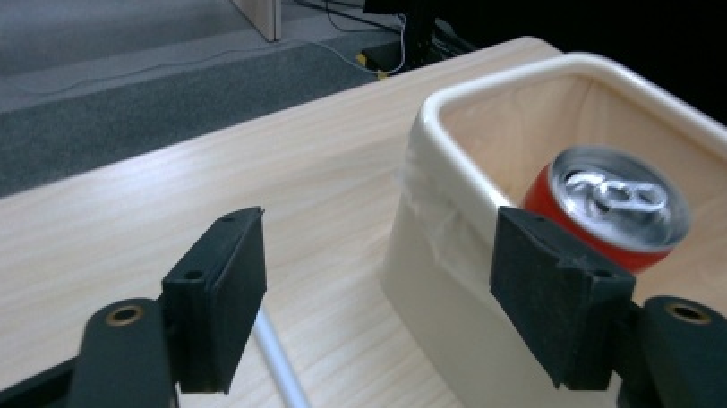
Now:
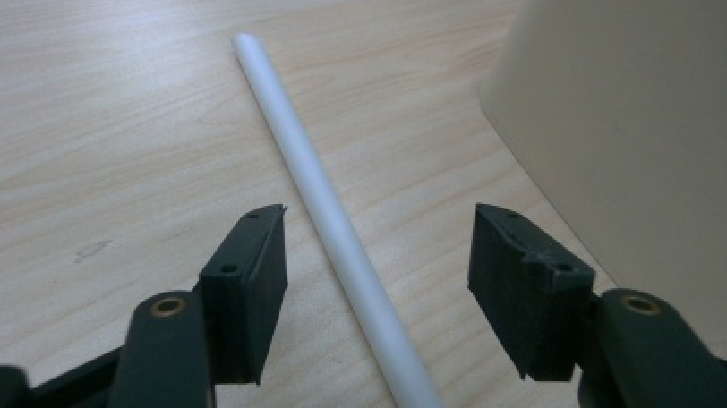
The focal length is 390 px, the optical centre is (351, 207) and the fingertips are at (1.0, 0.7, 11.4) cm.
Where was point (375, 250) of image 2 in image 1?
[314, 397]
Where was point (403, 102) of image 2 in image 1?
[331, 288]
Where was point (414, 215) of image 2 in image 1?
[338, 369]
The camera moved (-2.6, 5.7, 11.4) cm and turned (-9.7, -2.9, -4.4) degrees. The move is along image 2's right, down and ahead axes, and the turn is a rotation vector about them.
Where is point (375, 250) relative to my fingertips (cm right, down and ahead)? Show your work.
Match in image 1: (314, 397)
Lens distortion: small
Corrected for the turn = (314, 397) rotated by (9.7, 2.9, 4.4) degrees = (325, 318)
Shift in y = 318 − 250 = 68 px
Pixels from centre = 318 − 207 = 111 px
Depth = (focal length × move down − pixels from centre × move ahead) ÷ shift = (390 × 5.7 − 111 × 11.4) ÷ 68 = (2223 − 1265.4) ÷ 68 = 957.6 ÷ 68 = 14.1 cm
Right of the camera = (x − centre x) × depth ÷ focal length = (375 − 351) × 14.1 ÷ 390 = 0.9 cm
Down from the camera = (y − centre y) × depth ÷ focal length = (250 − 207) × 14.1 ÷ 390 = 1.6 cm
From the fingertips = (right, down, depth) − fingertips = (0.9, 1.6, 14.1) − (1.0, 0.7, 11.4) = (-0.1, 0.9, 2.7) cm
Between the fingers? no
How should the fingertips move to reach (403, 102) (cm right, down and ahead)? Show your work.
Match in image 1: (331, 288)
Lens distortion: small
Corrected for the turn = (331, 288) rotated by (9.7, 2.9, 4.4) degrees = (347, 220)
Shift in y = 220 − 102 = 118 px
Pixels from centre = 220 − 207 = 13 px
Depth = (focal length × move down − pixels from centre × move ahead) ÷ shift = (390 × 5.7 − 13 × 11.4) ÷ 118 = (2223 − 148.2) ÷ 118 = 2074.8 ÷ 118 = 17.6 cm
Right of the camera = (x − centre x) × depth ÷ focal length = (403 − 351) × 17.6 ÷ 390 = 2.3 cm
Down from the camera = (y − centre y) × depth ÷ focal length = (102 − 207) × 17.6 ÷ 390 = -4.7 cm
From the fingertips = (right, down, depth) − fingertips = (2.3, -4.7, 17.6) − (1.0, 0.7, 11.4) = (1.3, -5.4, 6.2) cm
Between the fingers? no
